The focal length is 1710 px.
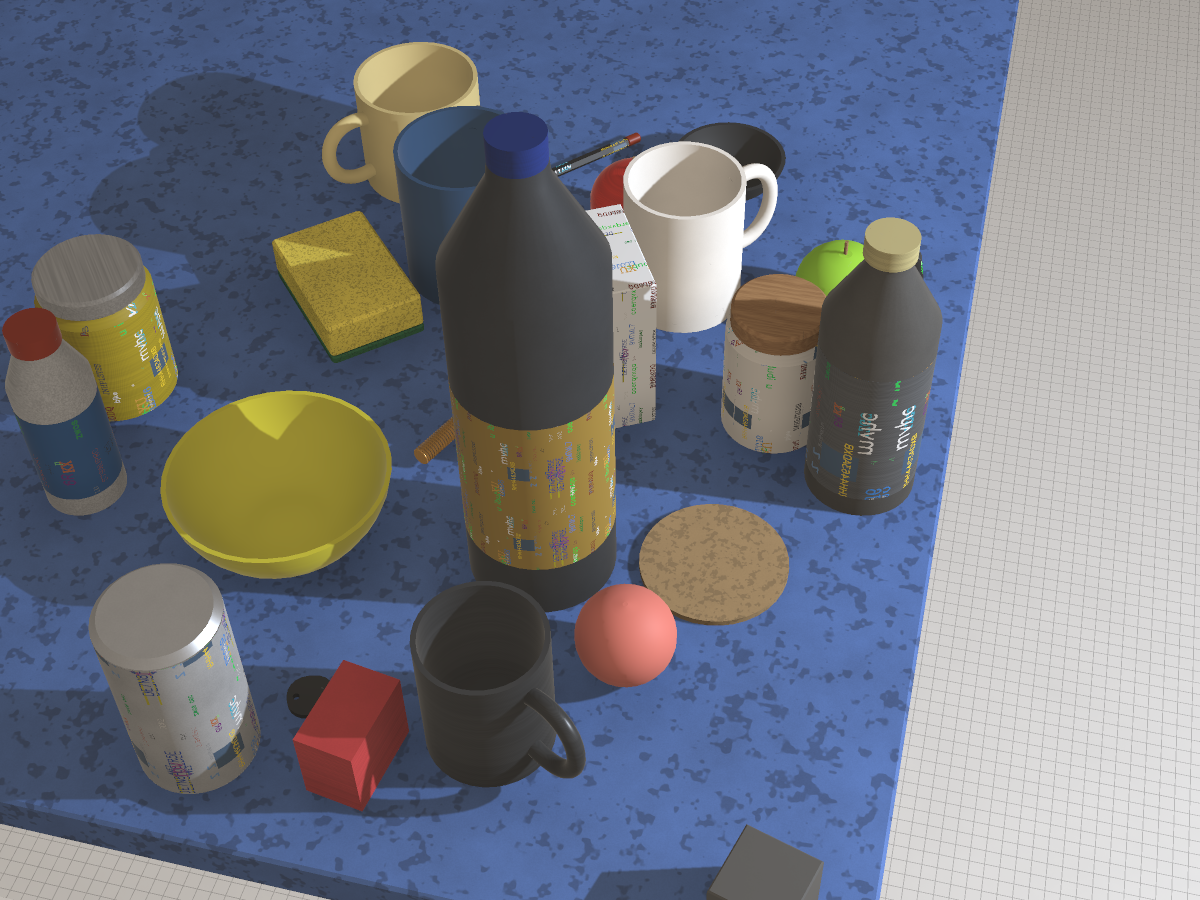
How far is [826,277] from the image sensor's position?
110.6 cm

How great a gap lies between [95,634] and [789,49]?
77.7 cm

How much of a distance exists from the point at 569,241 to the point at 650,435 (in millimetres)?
286

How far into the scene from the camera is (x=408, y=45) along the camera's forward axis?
123.8 centimetres

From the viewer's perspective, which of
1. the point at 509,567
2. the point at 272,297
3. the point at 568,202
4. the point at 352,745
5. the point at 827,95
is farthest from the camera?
the point at 827,95

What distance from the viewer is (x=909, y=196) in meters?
1.239

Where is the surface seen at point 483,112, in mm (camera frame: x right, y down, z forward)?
(-78, -226, 1148)

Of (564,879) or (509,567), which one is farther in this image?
(509,567)

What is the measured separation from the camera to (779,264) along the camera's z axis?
1.192m

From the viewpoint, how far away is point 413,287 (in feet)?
3.725

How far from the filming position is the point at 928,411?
1.095 metres

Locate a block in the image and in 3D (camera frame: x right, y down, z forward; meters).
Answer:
(352, 735), at (-0.127, 0.147, 0.880)

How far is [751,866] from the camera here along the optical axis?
83.4 centimetres

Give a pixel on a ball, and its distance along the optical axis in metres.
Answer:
(625, 635), 0.917 metres

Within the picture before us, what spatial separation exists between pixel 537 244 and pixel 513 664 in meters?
0.256

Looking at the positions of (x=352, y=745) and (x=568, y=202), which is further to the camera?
(x=352, y=745)

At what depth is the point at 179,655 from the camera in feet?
2.720

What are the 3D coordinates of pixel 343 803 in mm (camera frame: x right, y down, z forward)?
(-136, 188, 909)

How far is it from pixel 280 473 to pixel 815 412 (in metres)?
0.330
